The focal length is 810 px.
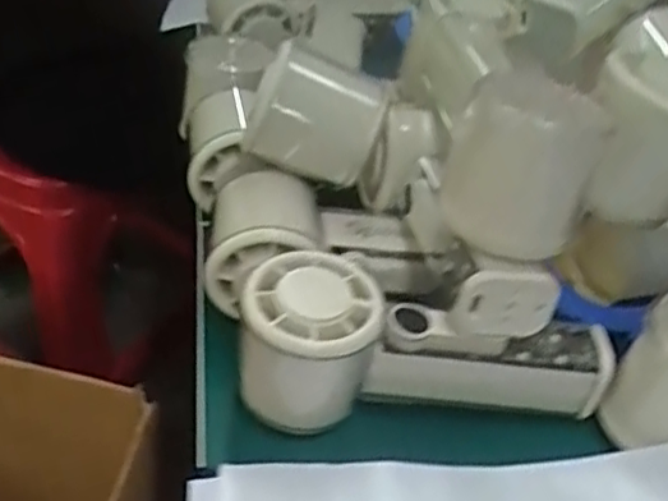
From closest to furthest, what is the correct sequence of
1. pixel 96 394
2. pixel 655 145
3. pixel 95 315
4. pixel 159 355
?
pixel 655 145, pixel 96 394, pixel 159 355, pixel 95 315

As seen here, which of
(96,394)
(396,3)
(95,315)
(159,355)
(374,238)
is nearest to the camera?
(374,238)

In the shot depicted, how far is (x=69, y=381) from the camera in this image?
2.456 ft

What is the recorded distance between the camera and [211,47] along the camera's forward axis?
0.48 m

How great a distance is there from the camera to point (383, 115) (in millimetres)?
376

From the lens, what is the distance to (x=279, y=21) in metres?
0.55

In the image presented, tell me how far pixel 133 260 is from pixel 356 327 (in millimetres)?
1082

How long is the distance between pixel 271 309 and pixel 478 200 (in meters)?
0.10

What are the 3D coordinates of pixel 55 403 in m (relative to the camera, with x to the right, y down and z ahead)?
(-0.275, 0.151, 0.783)

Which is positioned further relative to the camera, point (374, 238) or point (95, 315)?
point (95, 315)

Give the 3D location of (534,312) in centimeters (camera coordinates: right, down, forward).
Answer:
(8.0, 2.5, 32.8)

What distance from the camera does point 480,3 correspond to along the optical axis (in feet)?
1.58

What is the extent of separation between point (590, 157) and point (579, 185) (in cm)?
1.2

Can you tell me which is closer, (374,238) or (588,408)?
(588,408)

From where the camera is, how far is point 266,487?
326 millimetres

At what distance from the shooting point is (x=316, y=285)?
1.076 ft

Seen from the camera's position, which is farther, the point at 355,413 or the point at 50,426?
the point at 50,426

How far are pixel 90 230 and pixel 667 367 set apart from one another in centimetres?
79.7

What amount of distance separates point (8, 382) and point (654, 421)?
63.5 cm

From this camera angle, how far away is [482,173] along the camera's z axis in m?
0.33

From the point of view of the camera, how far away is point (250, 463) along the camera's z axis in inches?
13.17

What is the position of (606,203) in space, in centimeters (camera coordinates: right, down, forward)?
(10.9, -1.9, 33.0)

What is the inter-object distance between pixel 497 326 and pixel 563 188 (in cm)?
6.0
